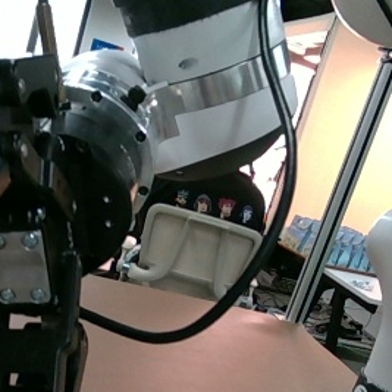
Between pixel (87, 72) and pixel (93, 228), what's the distance? (in millimetres) Roughly is fine.
Approximately 100 millimeters.
camera to pixel (229, 344) distance pls
(in millimetres) Roughly is fine.
Approximately 1248 millimeters.
How far back from the lens is pixel (93, 228)? (in millimetres) Roughly is fine.
Approximately 307 millimeters.
